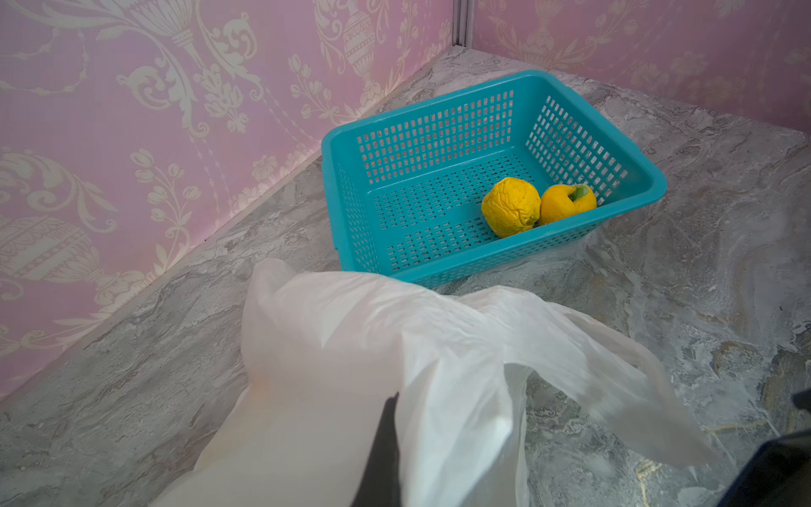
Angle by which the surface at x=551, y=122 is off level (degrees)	78
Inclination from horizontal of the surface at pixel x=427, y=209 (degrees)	1
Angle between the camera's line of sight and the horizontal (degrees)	57
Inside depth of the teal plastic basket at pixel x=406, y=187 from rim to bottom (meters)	0.104
